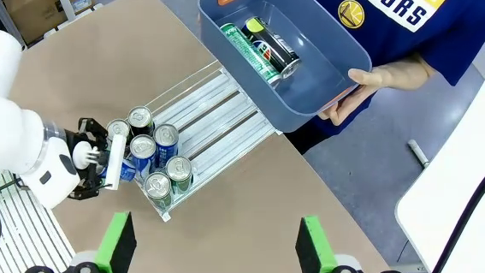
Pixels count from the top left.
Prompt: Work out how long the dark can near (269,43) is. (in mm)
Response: 124 mm or so.

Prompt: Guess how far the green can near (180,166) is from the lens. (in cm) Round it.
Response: Somewhere near 59 cm.

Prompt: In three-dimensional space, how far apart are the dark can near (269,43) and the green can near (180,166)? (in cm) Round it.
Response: About 29 cm.

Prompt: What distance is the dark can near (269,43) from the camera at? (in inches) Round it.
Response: Close to 21 in.

